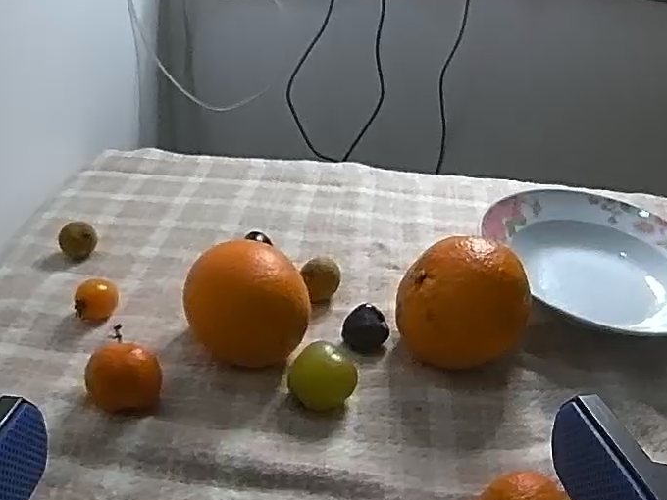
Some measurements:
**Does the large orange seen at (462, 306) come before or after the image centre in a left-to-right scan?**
after

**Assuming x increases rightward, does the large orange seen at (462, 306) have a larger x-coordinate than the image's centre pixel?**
yes

